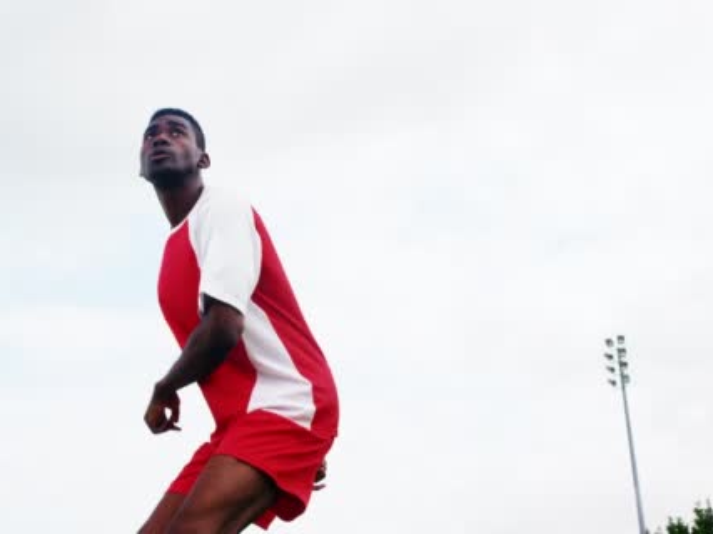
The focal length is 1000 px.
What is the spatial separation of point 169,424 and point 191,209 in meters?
0.73

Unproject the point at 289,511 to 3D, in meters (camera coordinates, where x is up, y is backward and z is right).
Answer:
(-0.76, -3.13, -0.21)

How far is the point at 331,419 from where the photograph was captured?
3193mm

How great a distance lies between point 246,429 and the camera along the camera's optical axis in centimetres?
298

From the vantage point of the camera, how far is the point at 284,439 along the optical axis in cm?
302

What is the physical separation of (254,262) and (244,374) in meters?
0.35

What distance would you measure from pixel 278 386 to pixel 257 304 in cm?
28

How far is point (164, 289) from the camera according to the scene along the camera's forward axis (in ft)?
11.0

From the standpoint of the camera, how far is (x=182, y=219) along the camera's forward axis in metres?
3.44

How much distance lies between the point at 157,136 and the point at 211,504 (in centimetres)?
131

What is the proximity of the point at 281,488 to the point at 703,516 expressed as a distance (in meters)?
34.2

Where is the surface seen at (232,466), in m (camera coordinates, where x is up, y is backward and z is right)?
(-0.58, -2.90, -0.36)

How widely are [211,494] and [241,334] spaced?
1.60ft

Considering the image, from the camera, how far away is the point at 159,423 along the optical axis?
126 inches

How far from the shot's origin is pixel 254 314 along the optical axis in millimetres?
3203

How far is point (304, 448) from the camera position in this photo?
10.1 ft

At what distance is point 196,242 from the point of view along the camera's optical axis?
10.6 feet

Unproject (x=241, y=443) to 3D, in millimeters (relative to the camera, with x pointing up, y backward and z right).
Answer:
(-516, -2942, -337)
